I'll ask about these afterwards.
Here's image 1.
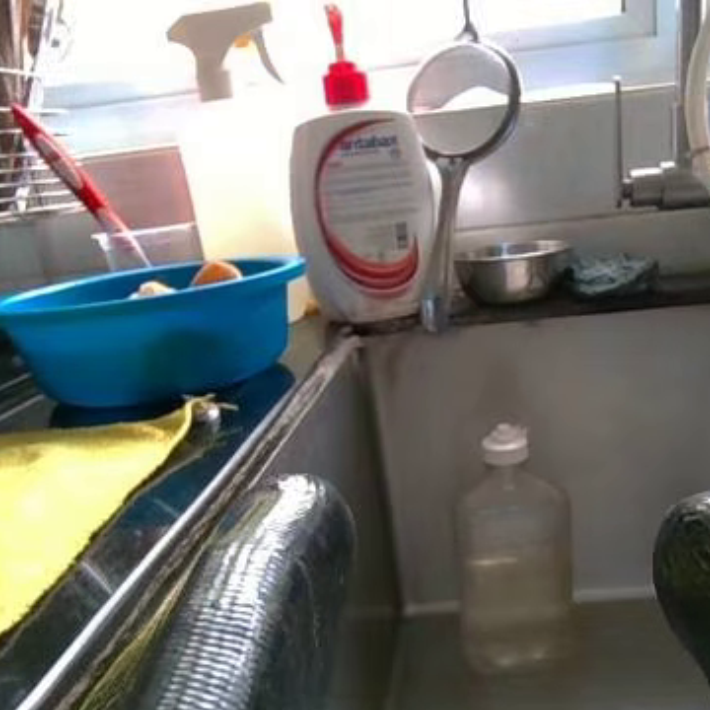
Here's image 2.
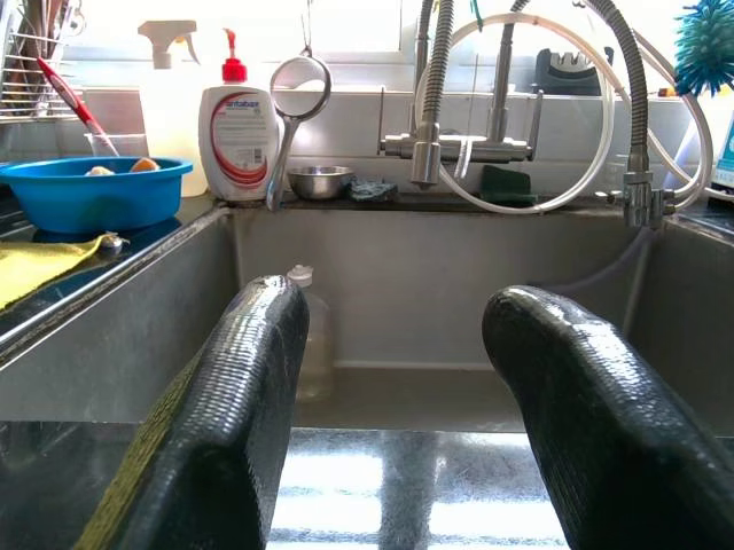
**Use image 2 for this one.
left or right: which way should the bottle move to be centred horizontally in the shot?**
right

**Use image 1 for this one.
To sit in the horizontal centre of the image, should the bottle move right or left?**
left

